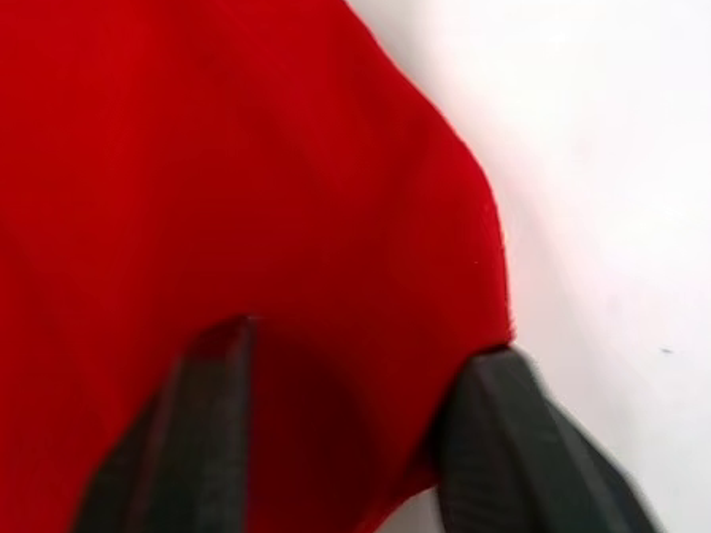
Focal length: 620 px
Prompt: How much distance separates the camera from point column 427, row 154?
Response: 9.2 cm

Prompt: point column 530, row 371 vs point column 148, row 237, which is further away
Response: point column 148, row 237

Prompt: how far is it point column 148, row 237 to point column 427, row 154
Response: 4.8 cm

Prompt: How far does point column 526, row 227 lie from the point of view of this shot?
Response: 10.0 cm

